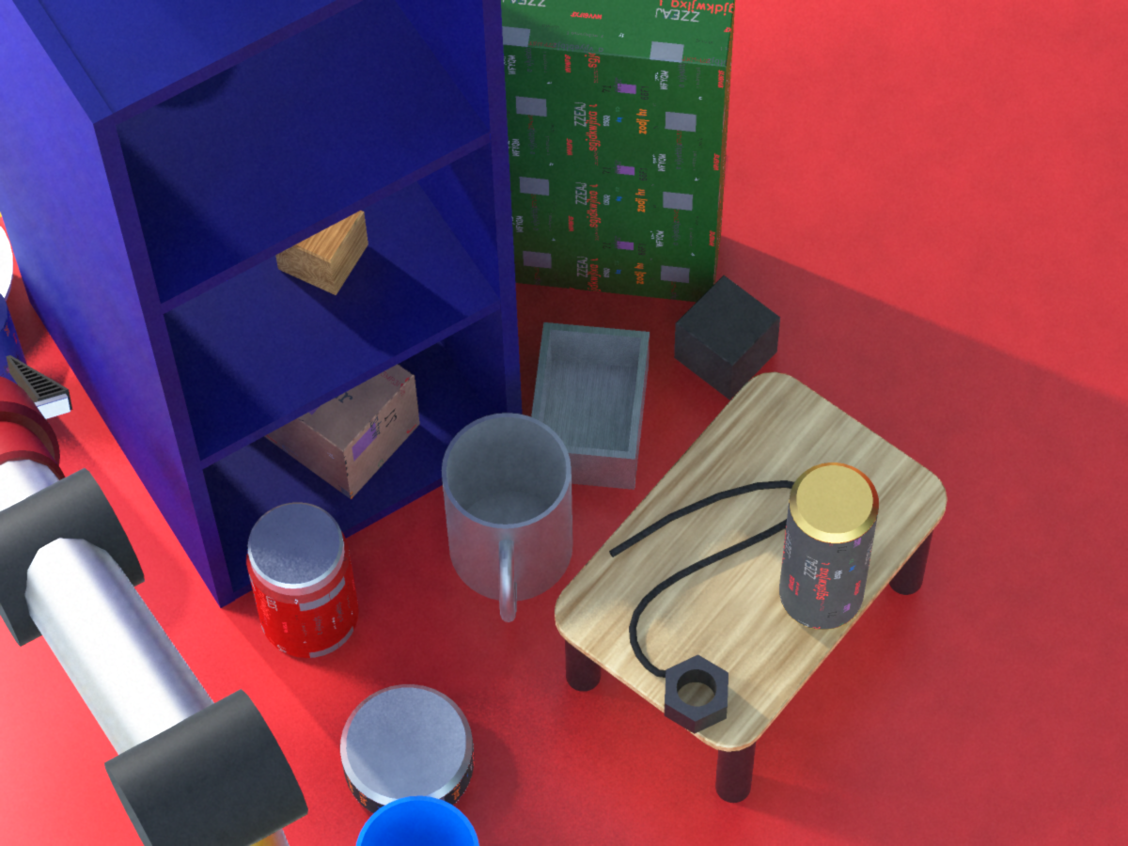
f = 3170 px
From the lens, the can @ (x=827, y=545) is about 1.86 metres away.
The range from the camera to the nut @ (x=701, y=675) is 1.95 metres.
From where the picture was taken, the tray @ (x=594, y=399) is about 2.18 metres away.
Along the camera's viewing axis, the mug @ (x=509, y=490) is 2.14 metres out.
In camera coordinates, the surface at (x=829, y=236) has a depth of 2.24 metres.
A string stretched from the nut @ (x=701, y=675) to the tray @ (x=594, y=399) would measure 0.29 metres.
